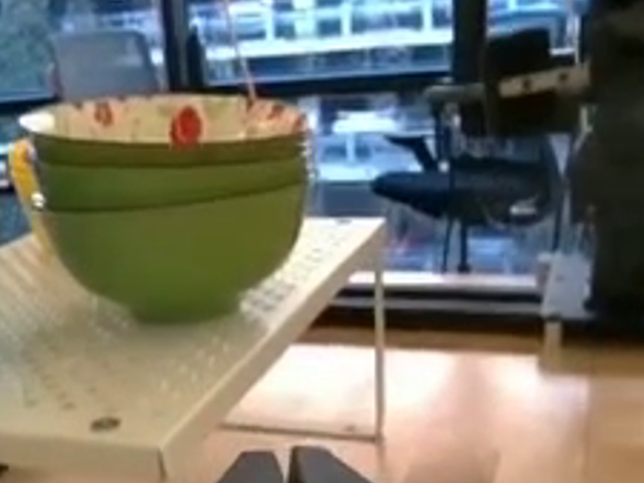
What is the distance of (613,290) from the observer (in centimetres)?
75.6

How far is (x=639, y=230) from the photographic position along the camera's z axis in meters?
0.723

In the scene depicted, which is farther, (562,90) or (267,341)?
(562,90)

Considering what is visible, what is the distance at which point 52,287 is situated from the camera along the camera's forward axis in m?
0.461

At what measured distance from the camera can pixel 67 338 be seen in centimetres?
37.2

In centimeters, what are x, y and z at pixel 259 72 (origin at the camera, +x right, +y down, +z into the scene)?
(-23.1, -58.5, 331.6)

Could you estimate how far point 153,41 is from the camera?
11.103ft

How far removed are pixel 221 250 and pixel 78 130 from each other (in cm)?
9.8

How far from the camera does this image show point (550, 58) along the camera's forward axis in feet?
2.000

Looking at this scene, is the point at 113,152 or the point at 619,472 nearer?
the point at 113,152

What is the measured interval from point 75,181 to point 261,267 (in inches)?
3.27

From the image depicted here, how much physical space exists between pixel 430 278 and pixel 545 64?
328 mm

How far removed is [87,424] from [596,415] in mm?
435

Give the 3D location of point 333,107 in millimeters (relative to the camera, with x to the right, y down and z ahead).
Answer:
(27, -453, 3260)

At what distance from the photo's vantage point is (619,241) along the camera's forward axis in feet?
2.397

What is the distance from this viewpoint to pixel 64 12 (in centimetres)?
344.5

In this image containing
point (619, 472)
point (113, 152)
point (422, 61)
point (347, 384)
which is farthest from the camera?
point (422, 61)

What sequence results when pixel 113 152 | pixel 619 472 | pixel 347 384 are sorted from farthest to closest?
pixel 347 384, pixel 619 472, pixel 113 152

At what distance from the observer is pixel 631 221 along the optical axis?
718mm

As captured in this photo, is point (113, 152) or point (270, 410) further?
point (270, 410)

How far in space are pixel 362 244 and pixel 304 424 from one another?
16.7 centimetres

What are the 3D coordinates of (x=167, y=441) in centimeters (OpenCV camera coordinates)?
(-4.6, 6.0, 27.1)

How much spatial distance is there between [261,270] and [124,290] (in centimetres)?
5.7
